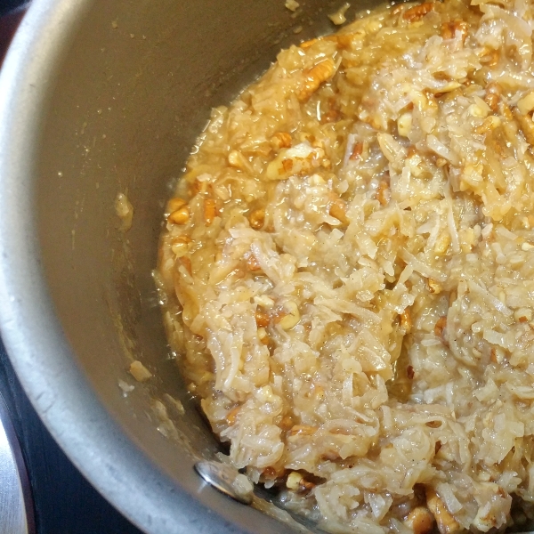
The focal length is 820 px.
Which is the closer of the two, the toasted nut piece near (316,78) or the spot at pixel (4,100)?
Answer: The spot at pixel (4,100)
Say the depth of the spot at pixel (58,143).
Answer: 202 mm
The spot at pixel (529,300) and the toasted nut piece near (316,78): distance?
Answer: 93 mm
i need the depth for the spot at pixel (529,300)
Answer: 229 mm
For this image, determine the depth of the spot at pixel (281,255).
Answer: 239 mm
